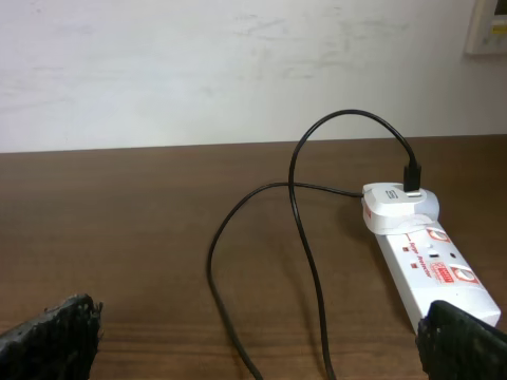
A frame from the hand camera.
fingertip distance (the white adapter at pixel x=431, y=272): 250 millimetres.
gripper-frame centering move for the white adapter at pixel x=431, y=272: 144 millimetres to the right / 117 millimetres down.
